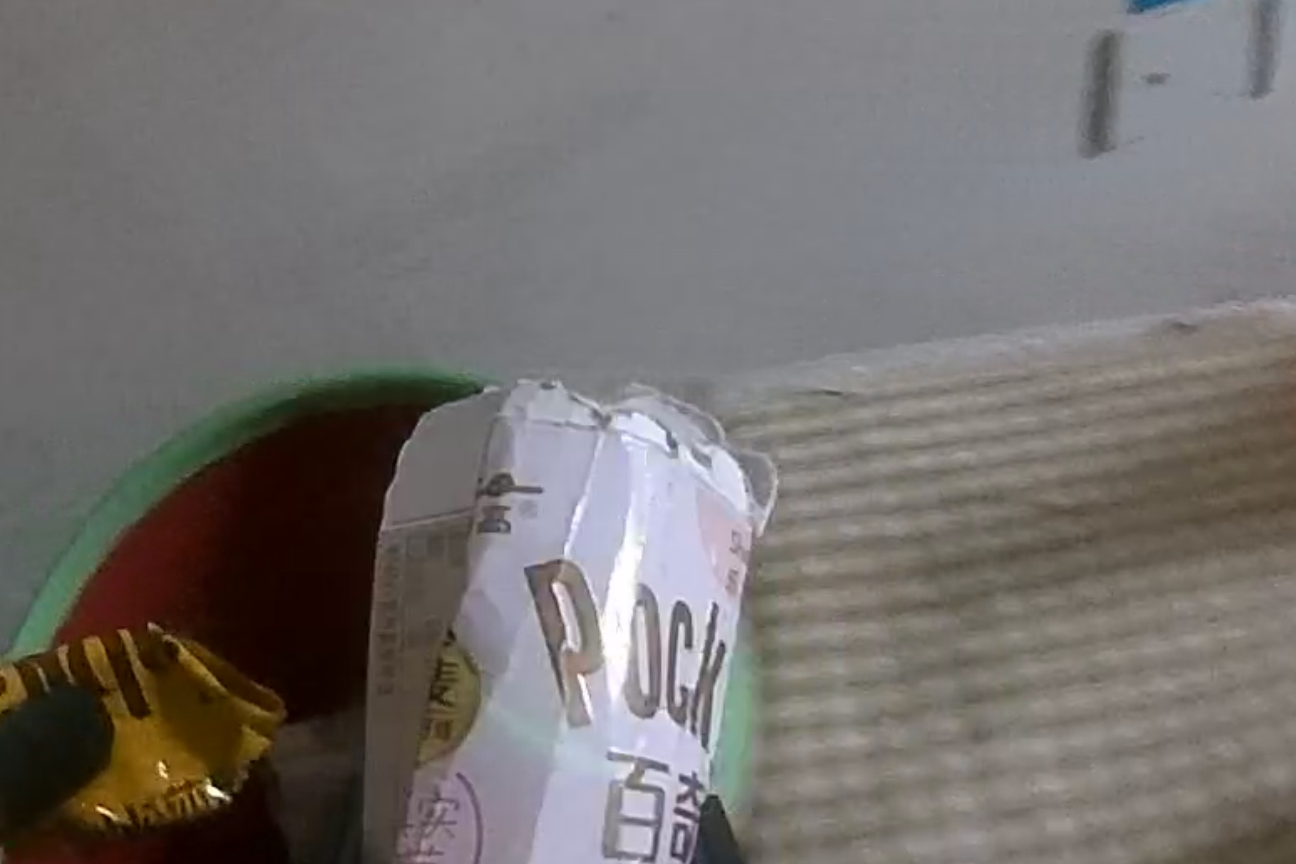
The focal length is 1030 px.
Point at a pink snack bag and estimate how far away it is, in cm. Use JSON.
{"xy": [561, 540], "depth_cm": 10.0}
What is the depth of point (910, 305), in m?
0.57
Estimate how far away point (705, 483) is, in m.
0.11
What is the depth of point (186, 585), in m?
0.35
